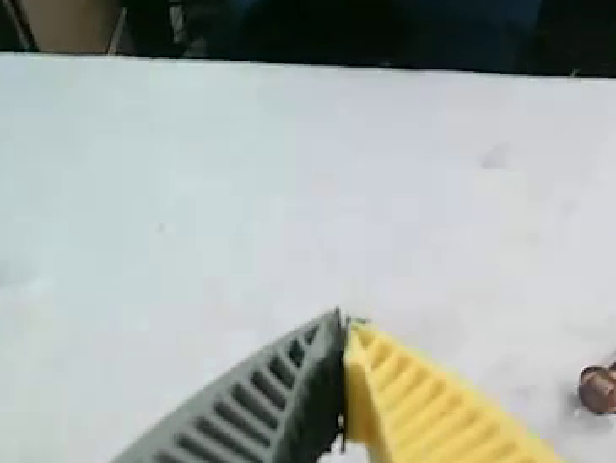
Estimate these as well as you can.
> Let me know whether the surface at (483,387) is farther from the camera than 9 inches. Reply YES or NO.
YES
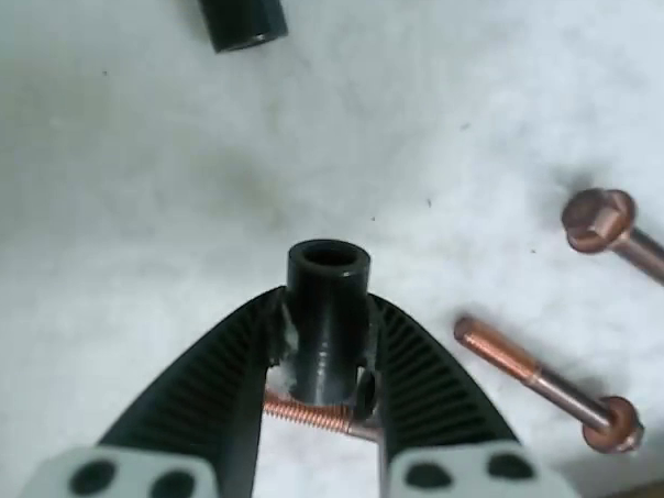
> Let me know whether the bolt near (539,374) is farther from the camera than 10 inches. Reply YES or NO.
NO
